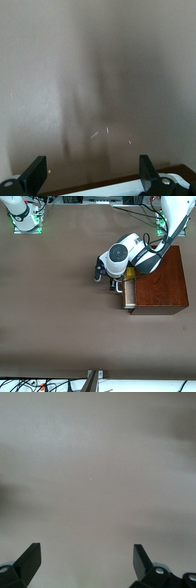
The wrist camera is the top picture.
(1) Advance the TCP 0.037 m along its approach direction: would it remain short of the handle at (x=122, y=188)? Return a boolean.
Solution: False
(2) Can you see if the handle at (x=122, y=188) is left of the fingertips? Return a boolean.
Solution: False
